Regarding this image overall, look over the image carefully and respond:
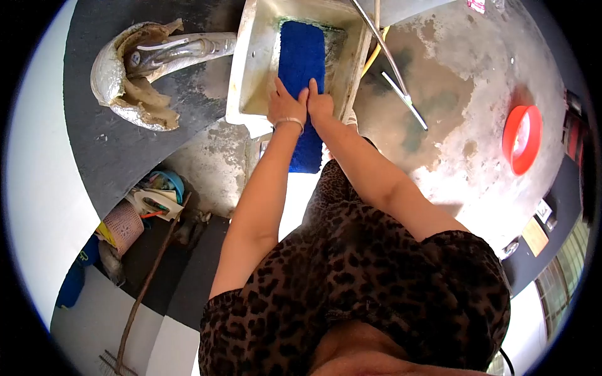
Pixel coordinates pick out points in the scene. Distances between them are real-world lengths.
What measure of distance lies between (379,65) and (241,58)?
76.6cm

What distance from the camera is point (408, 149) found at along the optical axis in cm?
110.9

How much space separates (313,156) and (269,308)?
35.4 cm

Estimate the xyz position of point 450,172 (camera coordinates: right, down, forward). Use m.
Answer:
(1.174, -0.040, 1.181)

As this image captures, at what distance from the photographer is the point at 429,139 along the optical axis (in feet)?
3.479

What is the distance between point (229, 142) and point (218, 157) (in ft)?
0.489

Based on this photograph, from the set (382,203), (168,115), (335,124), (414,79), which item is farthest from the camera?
(414,79)

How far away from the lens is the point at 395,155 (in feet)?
3.741

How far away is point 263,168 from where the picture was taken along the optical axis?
1.124 feet

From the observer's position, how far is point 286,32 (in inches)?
16.92

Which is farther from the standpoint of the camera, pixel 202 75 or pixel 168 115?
pixel 202 75

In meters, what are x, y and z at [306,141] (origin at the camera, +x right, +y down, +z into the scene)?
(0.012, -0.085, 0.450)

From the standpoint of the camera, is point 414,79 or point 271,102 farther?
point 414,79

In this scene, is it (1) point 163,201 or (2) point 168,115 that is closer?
(2) point 168,115

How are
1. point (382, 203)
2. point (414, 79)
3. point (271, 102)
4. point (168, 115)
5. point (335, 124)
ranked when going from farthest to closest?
point (414, 79), point (271, 102), point (335, 124), point (382, 203), point (168, 115)

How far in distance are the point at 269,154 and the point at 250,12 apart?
0.458m

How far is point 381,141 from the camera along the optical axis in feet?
3.570

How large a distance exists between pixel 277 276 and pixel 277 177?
0.174m

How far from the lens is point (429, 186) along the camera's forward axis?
126.2cm

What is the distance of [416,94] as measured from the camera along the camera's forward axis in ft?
2.998

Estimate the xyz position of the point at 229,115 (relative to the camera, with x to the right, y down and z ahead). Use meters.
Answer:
(-0.232, -0.200, 0.568)

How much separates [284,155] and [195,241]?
61.06 inches

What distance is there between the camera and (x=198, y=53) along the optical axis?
14.3 cm
